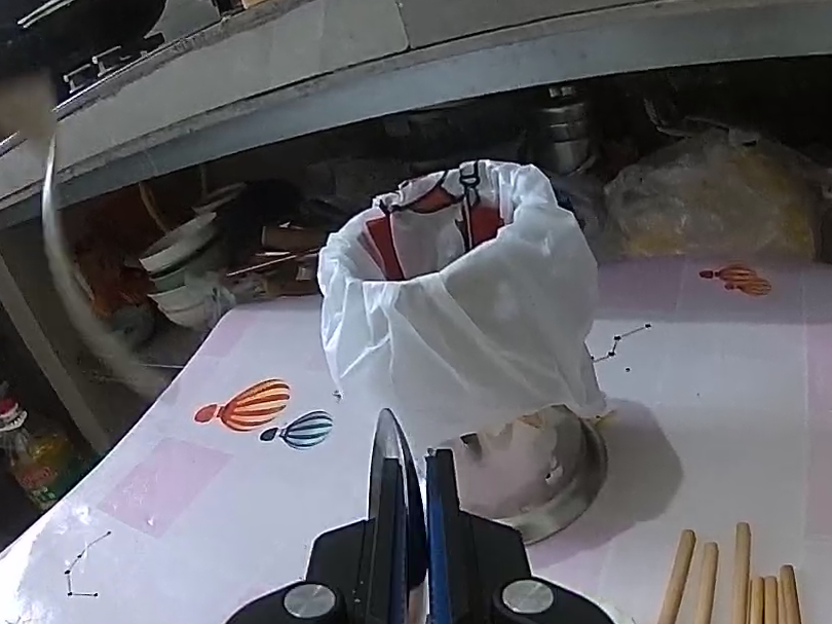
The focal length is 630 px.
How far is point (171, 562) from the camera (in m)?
0.390
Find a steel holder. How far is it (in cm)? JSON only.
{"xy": [551, 477], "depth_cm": 32.7}
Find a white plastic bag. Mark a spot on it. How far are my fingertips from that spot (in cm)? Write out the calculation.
Where the fingertips would meet: pixel (415, 496), depth ≈ 12.9 cm
White plastic bag: pixel (470, 301), depth ≈ 25.9 cm
Ahead = object depth − fingertip depth = 25.9 − 12.9 = 13.0 cm
Right of the fingertips ≈ 2.4 cm
Down from the fingertips ≈ -4.5 cm
Total distance = √(ahead² + right² + down²) = √(13.0² + 2.4² + (-4.5)²) = 14.0 cm
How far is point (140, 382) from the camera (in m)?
1.006
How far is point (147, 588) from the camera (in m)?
0.373
